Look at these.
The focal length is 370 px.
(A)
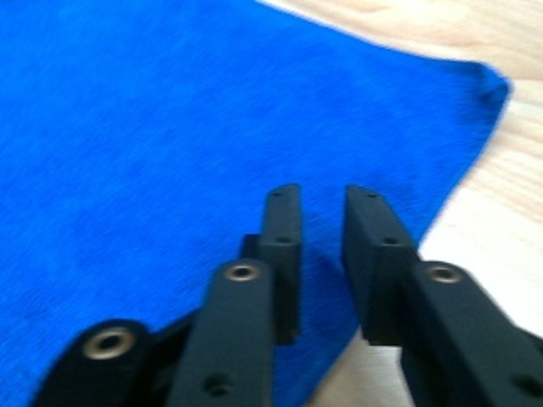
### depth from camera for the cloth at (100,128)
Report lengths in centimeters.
16.4 centimetres

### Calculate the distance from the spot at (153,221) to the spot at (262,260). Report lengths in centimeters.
6.1 centimetres

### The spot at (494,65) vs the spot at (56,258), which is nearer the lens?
The spot at (56,258)

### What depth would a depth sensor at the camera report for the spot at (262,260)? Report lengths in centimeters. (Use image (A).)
7.4 centimetres

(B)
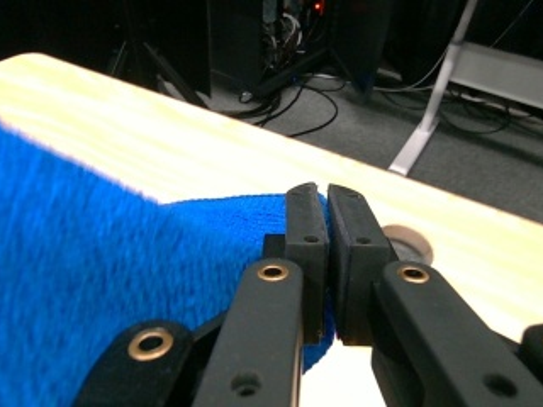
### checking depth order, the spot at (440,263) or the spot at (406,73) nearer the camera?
The spot at (440,263)

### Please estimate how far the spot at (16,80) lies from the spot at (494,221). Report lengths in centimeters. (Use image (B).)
55.5 centimetres

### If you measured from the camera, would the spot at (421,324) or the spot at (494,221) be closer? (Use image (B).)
The spot at (421,324)

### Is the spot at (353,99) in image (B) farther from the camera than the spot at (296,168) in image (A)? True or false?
True

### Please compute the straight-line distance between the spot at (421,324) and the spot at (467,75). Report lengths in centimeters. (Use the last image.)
153.3 centimetres

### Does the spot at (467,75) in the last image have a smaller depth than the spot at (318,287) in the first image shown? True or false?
False

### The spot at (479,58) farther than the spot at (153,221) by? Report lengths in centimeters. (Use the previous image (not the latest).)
4.5 centimetres

